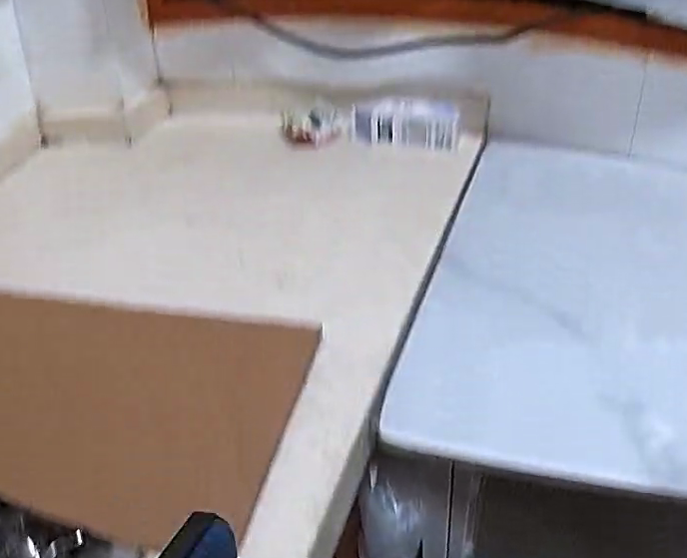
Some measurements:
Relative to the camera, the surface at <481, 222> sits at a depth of 49.0 centimetres.
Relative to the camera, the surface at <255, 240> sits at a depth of 48.9 centimetres.
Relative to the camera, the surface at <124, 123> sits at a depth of 67.0 centimetres.
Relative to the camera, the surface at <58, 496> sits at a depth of 30.3 centimetres.
